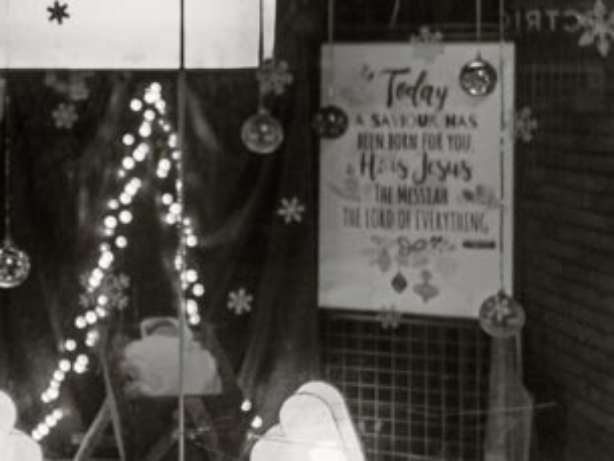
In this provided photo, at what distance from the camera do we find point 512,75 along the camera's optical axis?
430 centimetres

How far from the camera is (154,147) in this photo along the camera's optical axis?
4201 millimetres

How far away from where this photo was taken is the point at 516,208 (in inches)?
170

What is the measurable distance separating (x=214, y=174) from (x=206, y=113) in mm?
163

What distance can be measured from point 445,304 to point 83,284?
0.99 m

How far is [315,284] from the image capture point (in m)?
4.29

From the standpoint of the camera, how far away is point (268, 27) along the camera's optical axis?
4.15 meters

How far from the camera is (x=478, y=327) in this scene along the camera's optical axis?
14.4ft

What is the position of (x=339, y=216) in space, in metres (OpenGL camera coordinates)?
(0.09, 0.04, -4.28)

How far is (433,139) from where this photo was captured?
4301mm

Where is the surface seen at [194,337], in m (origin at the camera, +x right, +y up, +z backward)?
(-0.30, -0.28, -4.19)

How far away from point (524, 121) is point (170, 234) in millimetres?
1005

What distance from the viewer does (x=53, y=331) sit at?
4241mm

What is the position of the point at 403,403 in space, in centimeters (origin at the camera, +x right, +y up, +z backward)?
(26, -47, -436)

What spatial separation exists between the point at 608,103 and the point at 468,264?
0.59 meters

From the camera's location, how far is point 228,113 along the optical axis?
421 cm

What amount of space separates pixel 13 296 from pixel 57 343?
0.57 ft

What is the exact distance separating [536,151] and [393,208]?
1.36 feet
